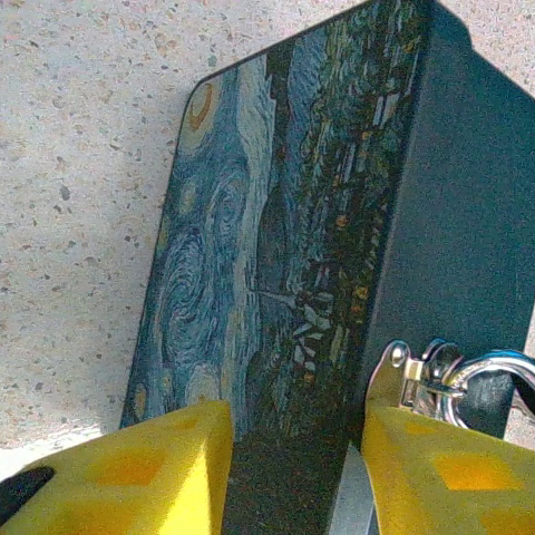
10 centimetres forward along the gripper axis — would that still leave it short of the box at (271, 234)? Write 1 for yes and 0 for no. 0
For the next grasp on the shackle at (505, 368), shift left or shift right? My answer: right.
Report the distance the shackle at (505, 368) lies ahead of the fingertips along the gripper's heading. 1.4 centimetres or so.
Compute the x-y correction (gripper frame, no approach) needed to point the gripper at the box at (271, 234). It's 0.8 centimetres left and 2.6 centimetres up.
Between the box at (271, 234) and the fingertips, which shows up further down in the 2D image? In the 2D image, the fingertips appear further down.
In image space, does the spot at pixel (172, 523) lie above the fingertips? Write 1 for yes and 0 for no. 0.
